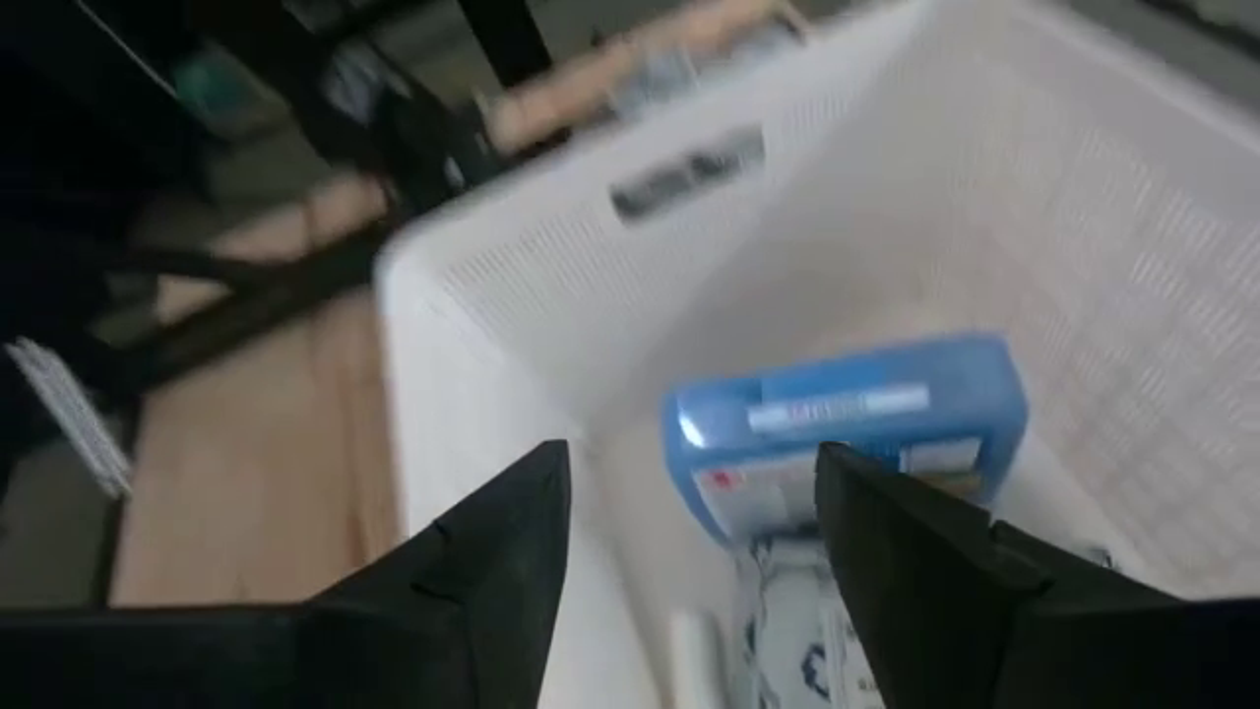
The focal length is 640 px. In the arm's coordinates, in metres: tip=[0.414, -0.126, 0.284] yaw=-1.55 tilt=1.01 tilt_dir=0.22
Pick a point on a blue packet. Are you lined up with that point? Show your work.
Blue packet: at (847, 422)
Spot straight below the gripper: (825, 683)
Gap right in the picture ~ 0.030 m
Gap up in the picture ~ 0.082 m
Picture right, in the arm's axes = (cos(yaw), sin(yaw)) = (cos(-1.55), sin(-1.55)) = (0.021, -1.000)
Picture up, in the arm's axes = (-sin(yaw), cos(yaw)) = (1.000, 0.021)
Move = gap right * picture right + gap up * picture up = 0.030 * (0.021, -1.000) + 0.082 * (1.000, 0.021) = (0.083, -0.028) m
New position = tip + move = (0.414, -0.126) + (0.083, -0.028) = (0.497, -0.154) m
Distance to move = sqrt(0.083**2 + (-0.028)**2) = 0.088 m
Lined up (within 0.02 m)? 0.088 >= 0.02, so no
